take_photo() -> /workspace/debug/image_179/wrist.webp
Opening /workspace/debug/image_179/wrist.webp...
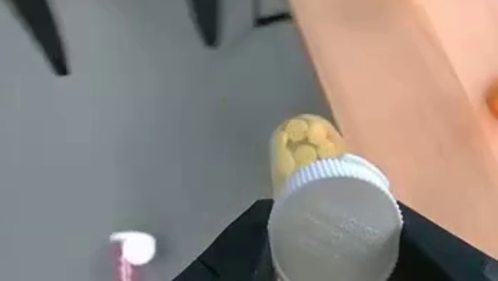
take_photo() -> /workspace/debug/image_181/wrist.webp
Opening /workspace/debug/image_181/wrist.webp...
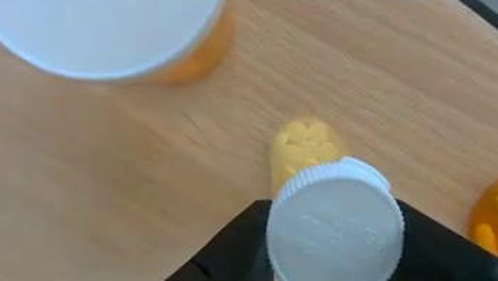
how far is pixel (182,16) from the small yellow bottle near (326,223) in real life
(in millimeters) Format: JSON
{"result_mm": 45}

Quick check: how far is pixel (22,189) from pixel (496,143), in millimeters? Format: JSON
{"result_mm": 151}

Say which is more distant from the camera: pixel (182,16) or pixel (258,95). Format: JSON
{"result": "pixel (258,95)"}

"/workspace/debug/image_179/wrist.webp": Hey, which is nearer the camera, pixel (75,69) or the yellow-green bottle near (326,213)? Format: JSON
{"result": "yellow-green bottle near (326,213)"}

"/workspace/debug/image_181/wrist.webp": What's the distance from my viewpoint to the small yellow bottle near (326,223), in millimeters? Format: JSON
{"result_mm": 87}

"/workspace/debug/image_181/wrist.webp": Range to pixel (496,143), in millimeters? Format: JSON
{"result_mm": 146}

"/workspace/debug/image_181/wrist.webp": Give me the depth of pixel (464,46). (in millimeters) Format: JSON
{"result_mm": 144}

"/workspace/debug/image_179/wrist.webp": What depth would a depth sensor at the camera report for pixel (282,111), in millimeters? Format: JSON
{"result_mm": 506}

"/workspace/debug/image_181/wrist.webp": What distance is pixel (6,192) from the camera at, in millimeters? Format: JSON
{"result_mm": 152}

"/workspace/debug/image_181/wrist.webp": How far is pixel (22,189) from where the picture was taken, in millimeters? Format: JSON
{"result_mm": 151}

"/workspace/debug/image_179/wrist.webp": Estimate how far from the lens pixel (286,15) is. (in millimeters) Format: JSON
{"result_mm": 540}

